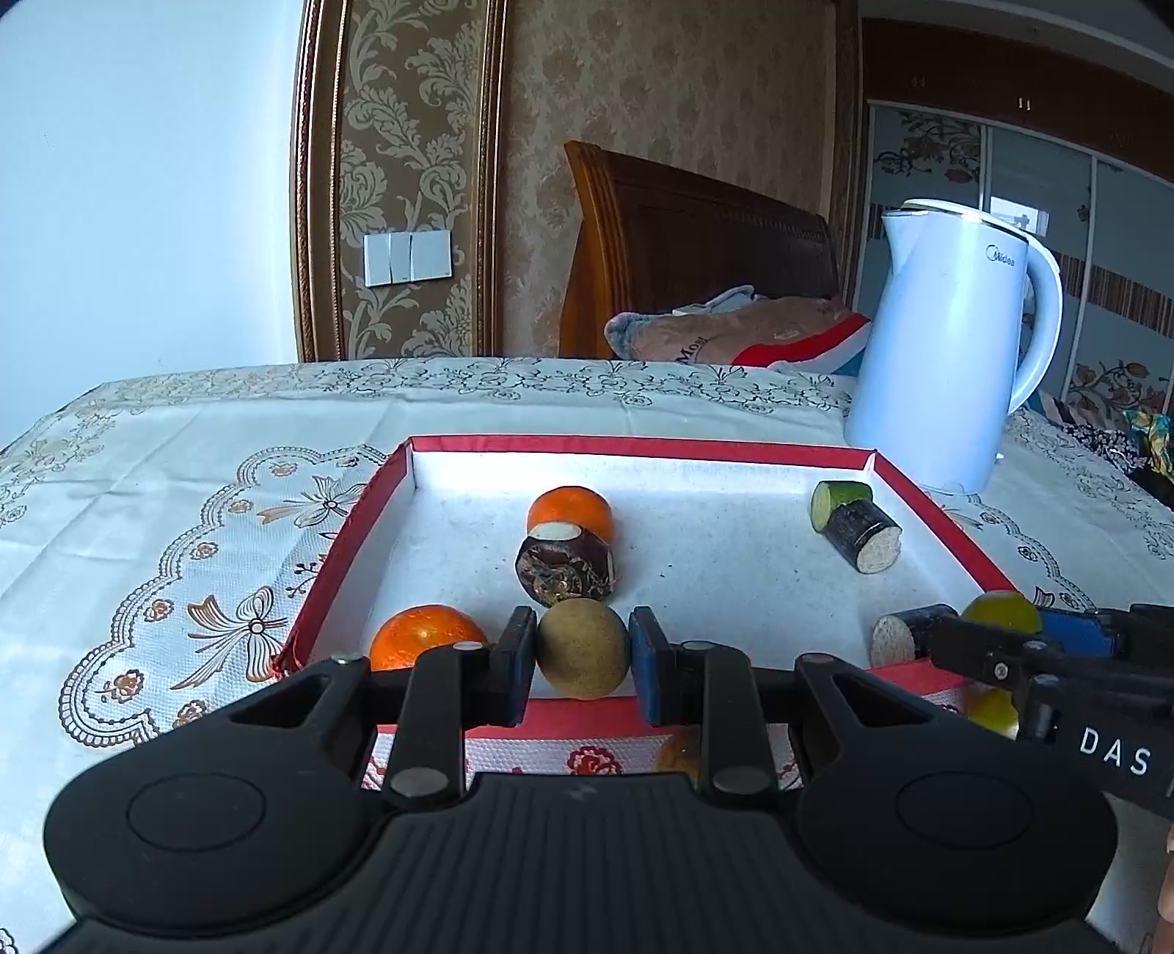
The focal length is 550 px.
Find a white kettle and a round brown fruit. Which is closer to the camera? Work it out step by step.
White kettle: pixel (939, 385), depth ≈ 36.2 cm
Round brown fruit: pixel (580, 650), depth ≈ 13.5 cm
Comparison: 13.5 < 36.2
Closer to the camera: round brown fruit
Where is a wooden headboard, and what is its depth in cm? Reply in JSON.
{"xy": [666, 236], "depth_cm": 129.2}
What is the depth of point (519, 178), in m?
1.03
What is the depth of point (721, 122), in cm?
148.3
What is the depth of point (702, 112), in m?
1.39
